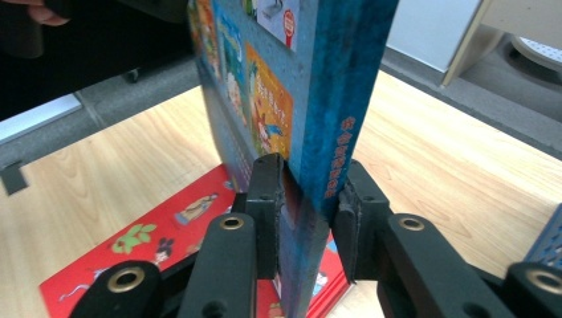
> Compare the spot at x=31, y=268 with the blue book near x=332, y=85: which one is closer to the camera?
blue book near x=332, y=85
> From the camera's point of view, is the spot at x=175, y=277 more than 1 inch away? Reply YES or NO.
YES
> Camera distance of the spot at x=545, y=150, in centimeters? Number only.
117.7
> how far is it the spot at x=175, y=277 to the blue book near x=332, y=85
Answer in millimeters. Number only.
54
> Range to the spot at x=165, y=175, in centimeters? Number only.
34.8
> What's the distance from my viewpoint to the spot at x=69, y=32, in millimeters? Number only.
1092
